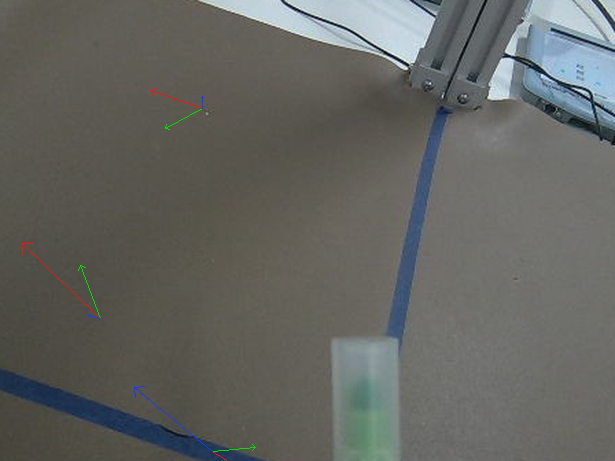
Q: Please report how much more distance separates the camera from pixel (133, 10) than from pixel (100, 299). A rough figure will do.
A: about 0.21 metres
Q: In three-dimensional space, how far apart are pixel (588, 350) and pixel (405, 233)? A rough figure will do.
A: about 0.14 metres
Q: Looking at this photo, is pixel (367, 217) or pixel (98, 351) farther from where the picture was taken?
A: pixel (367, 217)
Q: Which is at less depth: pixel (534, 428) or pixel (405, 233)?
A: pixel (534, 428)
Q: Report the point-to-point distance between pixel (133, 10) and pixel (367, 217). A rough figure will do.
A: about 0.29 metres
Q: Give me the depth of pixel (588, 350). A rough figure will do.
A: about 0.40 metres
